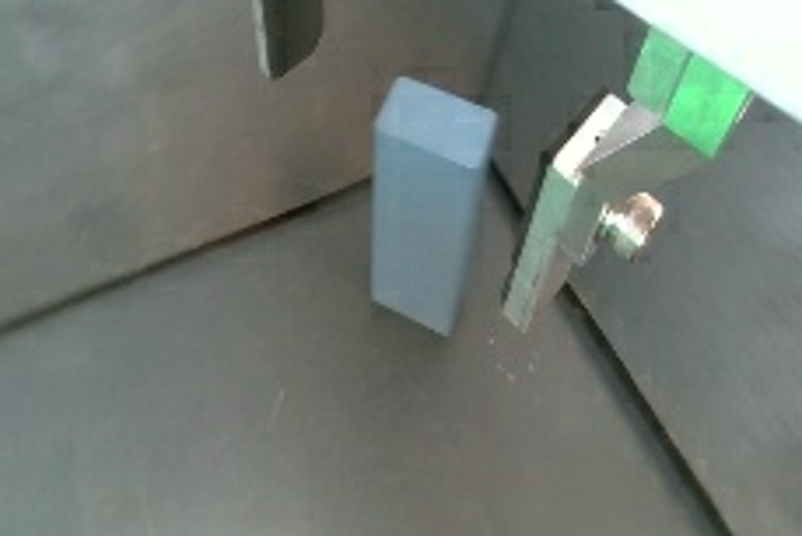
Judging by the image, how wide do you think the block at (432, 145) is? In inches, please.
2.0 in.
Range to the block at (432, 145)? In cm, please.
24.4 cm.
